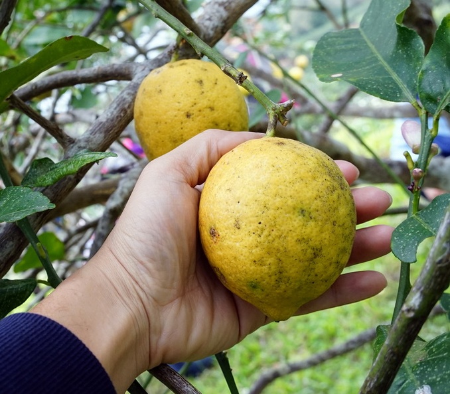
[request] Find the true width of the large yellow lemon in hand @ (277, 223). (in mm) Just the number.
[reply] 85
[request] Report the depth value at the green leaf @ (60, 168). (in mm) Just the number.
[reply] 433
[request] How far off is the large yellow lemon in hand @ (277, 223) from whoever took this picture, in mm? Just the number.
[reply] 398
[request] Length of the straight line joining the large yellow lemon in hand @ (277, 223) and the second yellow lemon @ (186, 104), in mm? Just the number.
[reply] 120
